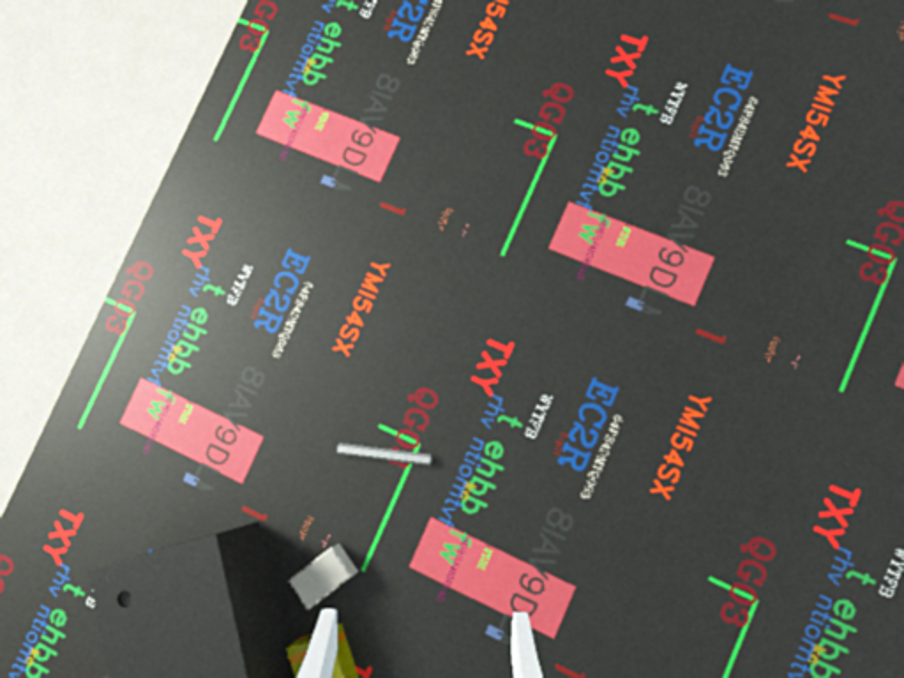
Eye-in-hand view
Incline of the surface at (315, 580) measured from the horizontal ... 0 deg
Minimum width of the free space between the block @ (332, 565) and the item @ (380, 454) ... 0.06 m
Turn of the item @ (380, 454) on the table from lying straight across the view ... 7 deg
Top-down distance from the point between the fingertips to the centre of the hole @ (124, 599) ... 0.24 m
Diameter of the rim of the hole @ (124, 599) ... 0.01 m
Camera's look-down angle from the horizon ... 79 deg
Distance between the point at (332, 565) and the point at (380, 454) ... 0.08 m
